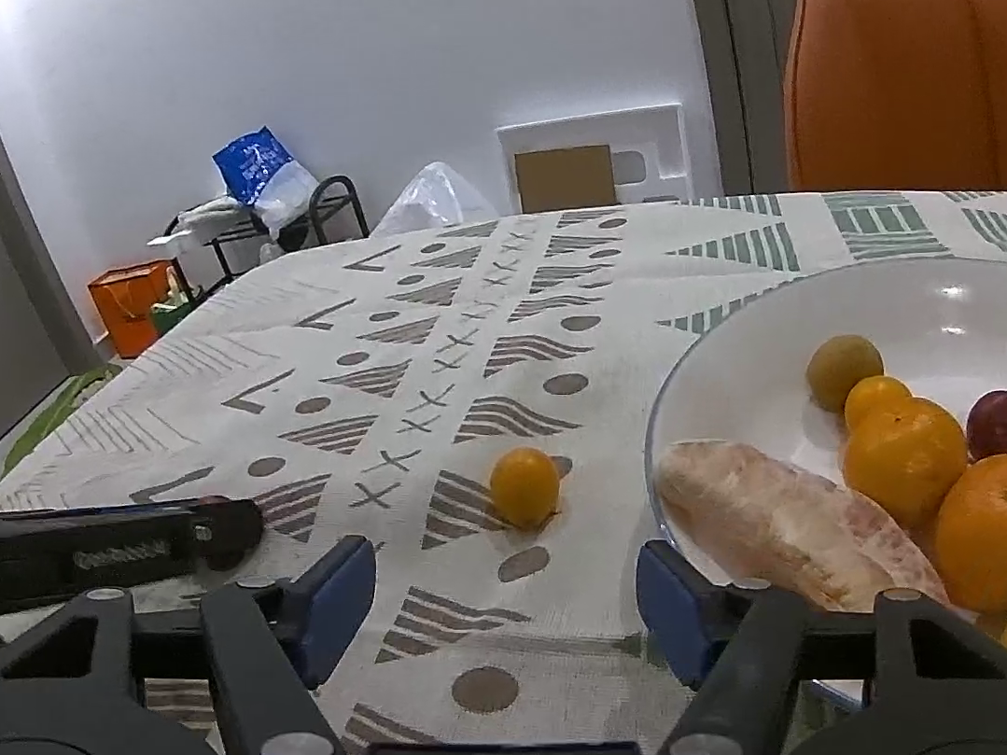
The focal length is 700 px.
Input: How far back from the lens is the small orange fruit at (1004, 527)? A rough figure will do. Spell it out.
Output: one hundred thirty-four millimetres
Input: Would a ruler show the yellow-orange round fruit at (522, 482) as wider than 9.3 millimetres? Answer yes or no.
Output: yes
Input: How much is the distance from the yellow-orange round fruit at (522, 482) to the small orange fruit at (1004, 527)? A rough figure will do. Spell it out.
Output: one hundred forty-nine millimetres
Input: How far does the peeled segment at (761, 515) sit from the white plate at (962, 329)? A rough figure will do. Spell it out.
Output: one hundred thirty-seven millimetres
